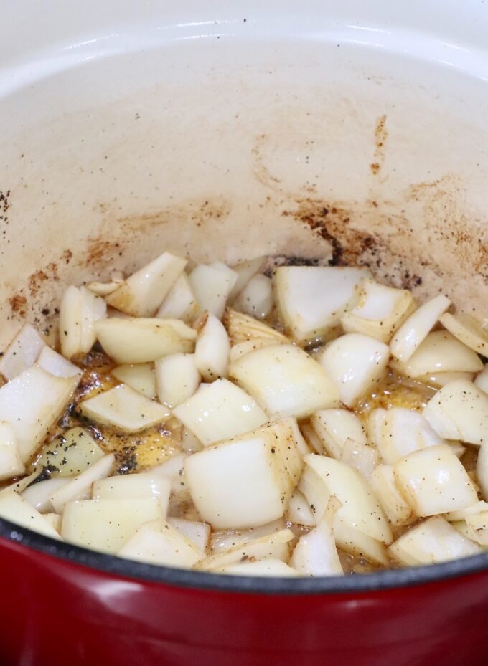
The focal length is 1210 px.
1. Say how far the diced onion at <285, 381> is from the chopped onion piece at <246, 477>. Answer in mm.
38mm.
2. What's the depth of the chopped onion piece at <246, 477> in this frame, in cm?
31.6cm.
